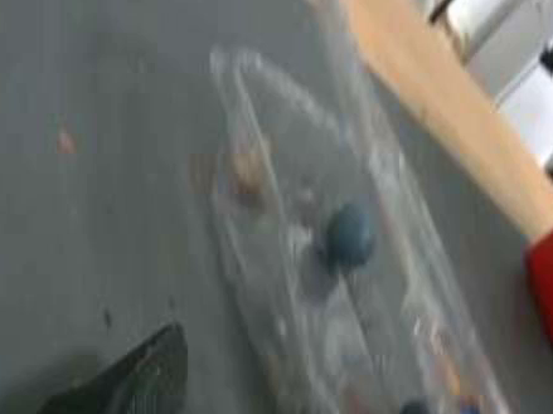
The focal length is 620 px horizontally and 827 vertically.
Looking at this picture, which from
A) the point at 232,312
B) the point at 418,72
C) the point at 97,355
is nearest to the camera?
the point at 97,355

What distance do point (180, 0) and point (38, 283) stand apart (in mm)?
140

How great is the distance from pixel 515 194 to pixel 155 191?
0.473 meters

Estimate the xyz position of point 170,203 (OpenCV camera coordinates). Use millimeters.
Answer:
(-30, 0, 185)

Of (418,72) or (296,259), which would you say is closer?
(296,259)

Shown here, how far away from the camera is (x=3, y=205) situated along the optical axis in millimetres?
142

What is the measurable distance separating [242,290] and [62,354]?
0.215ft

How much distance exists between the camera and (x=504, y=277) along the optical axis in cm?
41.1

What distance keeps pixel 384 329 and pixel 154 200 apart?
0.317ft

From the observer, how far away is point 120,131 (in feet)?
0.607

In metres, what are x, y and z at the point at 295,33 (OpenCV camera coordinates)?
(0.011, -0.068, 0.338)

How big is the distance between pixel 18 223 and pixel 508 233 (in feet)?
1.346

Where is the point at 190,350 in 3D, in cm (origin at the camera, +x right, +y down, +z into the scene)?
(-2.2, 2.9, 16.1)

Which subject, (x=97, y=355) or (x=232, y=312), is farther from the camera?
(x=232, y=312)

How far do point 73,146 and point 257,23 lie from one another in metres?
0.153

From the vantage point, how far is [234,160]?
0.224 metres

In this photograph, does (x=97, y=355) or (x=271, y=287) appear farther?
(x=271, y=287)

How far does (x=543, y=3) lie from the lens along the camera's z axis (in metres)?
2.675

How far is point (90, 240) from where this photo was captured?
0.155 metres

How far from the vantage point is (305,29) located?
35.4cm

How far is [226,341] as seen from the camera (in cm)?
17.3

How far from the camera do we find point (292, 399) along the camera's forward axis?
17.8 centimetres

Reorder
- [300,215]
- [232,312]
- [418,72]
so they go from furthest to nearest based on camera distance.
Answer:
[418,72] > [300,215] > [232,312]
